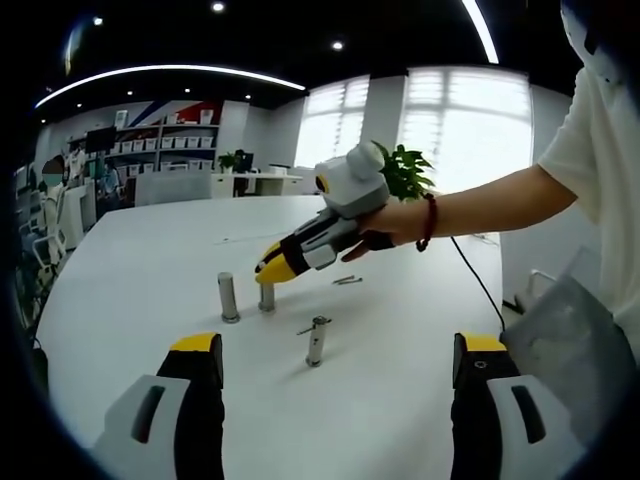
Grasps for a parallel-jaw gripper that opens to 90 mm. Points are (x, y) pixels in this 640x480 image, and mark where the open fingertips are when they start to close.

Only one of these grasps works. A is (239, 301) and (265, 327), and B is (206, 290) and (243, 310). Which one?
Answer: B

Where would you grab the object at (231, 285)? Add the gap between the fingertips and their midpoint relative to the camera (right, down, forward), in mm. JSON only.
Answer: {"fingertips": [[212, 298], [243, 295]], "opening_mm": 41, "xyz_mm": [-130, 65, 231]}

